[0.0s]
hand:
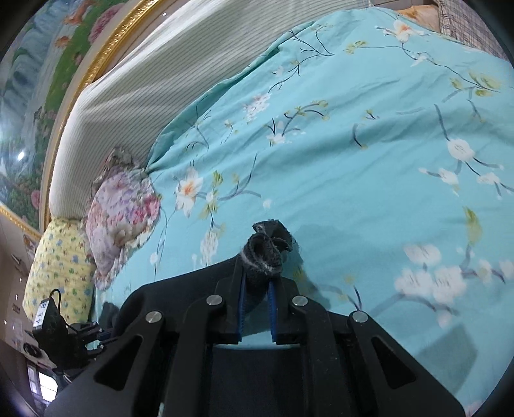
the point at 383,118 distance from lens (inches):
5.8
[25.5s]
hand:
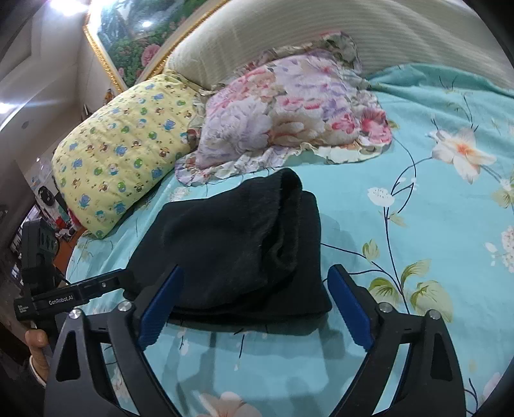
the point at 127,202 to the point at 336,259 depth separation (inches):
10.7
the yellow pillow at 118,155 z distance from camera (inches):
16.5
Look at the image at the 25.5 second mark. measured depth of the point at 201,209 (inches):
7.7
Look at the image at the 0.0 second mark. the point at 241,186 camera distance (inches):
10.5
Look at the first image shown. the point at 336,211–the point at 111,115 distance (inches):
22.6
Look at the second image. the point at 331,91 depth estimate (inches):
10.8
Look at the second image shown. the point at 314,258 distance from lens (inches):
5.5
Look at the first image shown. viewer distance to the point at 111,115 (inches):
15.2
